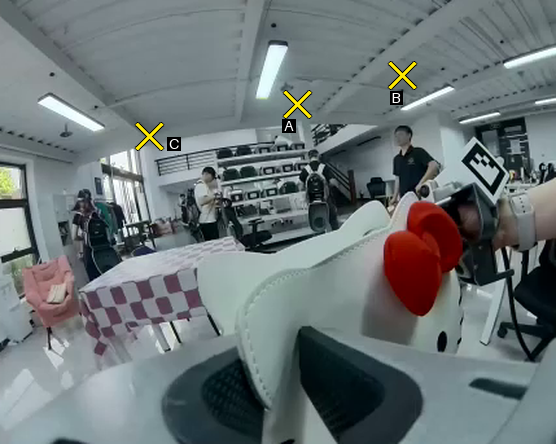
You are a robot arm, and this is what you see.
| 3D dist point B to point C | 5.1 m |
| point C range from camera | 3.6 m |
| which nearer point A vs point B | point B |
